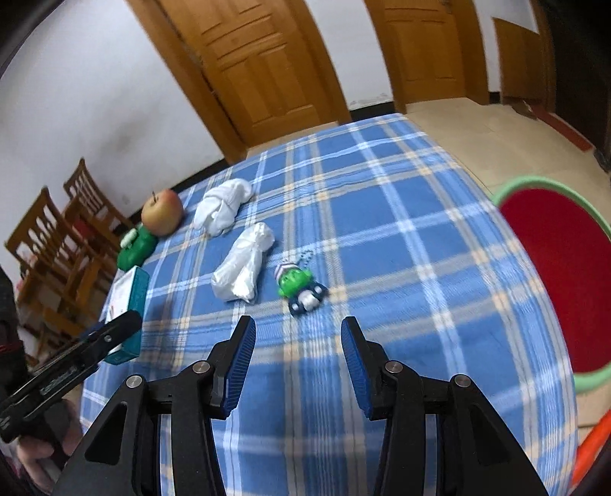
I'm trying to figure out if pixel column 222, row 154 or pixel column 455, row 216 is closer to the camera. Which?
Answer: Pixel column 455, row 216 is closer.
I'm trying to figure out if pixel column 229, row 66 or pixel column 223, row 107 is closer to the camera. Which?
Answer: Pixel column 229, row 66 is closer.
I'm trying to figure out if pixel column 131, row 248 or pixel column 411, row 96 is closer to the camera. Which?
Answer: Pixel column 131, row 248 is closer.
What's the z-distance of pixel column 269, row 250 from the camera in metres?
Answer: The depth is 0.22 m.
Please give distance of pixel column 131, row 248 from pixel column 223, row 107. [metres]
Answer: Around 1.78 m.
